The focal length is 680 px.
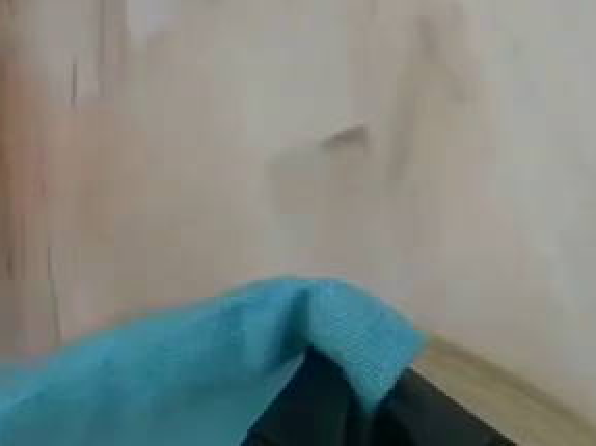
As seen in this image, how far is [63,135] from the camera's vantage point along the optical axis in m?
0.30

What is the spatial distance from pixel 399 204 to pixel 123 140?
0.402ft

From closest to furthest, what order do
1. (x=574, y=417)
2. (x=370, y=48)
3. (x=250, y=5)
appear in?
(x=574, y=417), (x=370, y=48), (x=250, y=5)

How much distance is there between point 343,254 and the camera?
0.23 meters

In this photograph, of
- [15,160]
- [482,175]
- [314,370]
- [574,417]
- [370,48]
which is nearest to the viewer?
[314,370]

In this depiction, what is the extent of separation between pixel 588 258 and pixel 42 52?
0.825ft

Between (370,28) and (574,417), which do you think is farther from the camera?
(370,28)

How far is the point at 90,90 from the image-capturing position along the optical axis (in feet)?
0.97

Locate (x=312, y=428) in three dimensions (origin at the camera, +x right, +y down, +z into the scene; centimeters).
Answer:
(0.2, 2.3, 7.4)

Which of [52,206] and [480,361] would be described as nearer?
[480,361]

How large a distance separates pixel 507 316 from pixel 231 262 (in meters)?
0.10

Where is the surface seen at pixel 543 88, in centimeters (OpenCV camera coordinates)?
(8.1, -4.4, 22.6)

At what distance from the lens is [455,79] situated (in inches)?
9.35

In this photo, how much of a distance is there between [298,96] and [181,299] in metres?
0.09

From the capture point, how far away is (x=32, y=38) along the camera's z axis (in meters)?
0.32

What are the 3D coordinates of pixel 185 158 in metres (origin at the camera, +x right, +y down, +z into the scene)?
(-0.045, -0.025, 0.268)

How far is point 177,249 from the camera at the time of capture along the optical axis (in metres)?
0.26

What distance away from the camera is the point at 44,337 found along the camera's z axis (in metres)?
0.27

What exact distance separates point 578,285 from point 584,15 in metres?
0.09

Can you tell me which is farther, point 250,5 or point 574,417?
point 250,5

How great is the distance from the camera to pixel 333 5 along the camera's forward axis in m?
0.26

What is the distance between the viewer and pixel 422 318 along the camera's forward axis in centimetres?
21.8

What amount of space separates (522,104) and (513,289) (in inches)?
2.46
